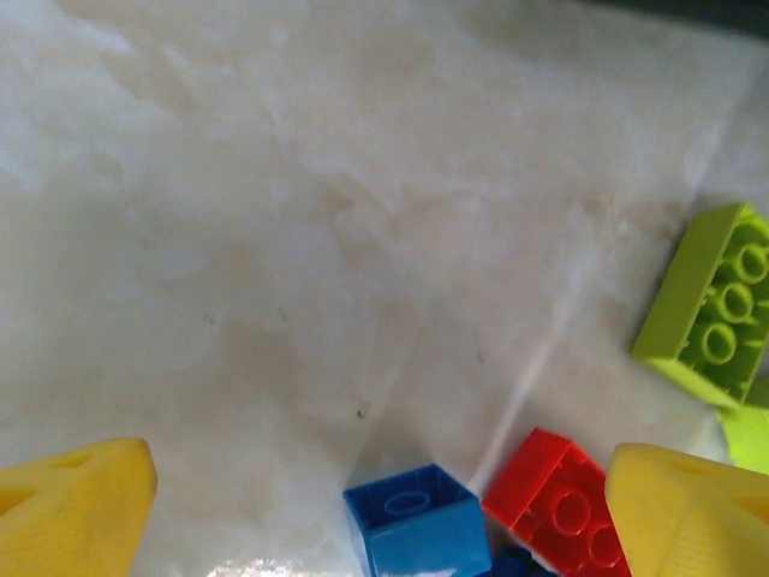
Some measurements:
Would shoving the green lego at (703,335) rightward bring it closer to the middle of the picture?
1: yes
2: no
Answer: 2: no
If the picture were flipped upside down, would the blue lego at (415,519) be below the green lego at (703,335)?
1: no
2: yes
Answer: 1: no
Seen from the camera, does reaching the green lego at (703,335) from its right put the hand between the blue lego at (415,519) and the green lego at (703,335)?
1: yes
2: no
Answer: 2: no
